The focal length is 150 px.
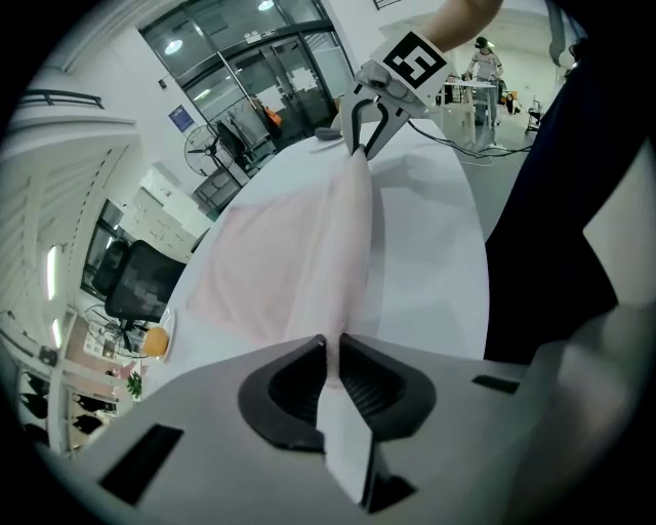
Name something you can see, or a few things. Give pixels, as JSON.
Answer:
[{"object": "cloth", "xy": [329, 268]}]

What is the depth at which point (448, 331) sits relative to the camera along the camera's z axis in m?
0.11

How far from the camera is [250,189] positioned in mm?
481

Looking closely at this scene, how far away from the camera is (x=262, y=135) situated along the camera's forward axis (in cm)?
252.3

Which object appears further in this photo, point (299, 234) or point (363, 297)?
point (299, 234)

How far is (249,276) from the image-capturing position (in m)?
0.24

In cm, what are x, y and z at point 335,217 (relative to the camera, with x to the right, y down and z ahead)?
(1.0, -6.7, 23.0)

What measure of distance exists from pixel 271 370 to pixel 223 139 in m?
3.43

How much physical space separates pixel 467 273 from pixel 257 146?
382.8 cm

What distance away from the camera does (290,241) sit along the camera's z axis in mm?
246

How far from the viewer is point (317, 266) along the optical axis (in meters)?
0.20

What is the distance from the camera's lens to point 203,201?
236.0 centimetres

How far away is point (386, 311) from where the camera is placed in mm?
144

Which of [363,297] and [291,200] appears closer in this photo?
[363,297]

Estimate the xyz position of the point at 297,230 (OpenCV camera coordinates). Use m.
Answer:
(-0.052, -0.053, 0.253)

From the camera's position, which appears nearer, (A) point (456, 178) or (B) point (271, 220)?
(A) point (456, 178)

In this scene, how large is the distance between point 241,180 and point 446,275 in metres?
3.49

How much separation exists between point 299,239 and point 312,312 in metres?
0.12
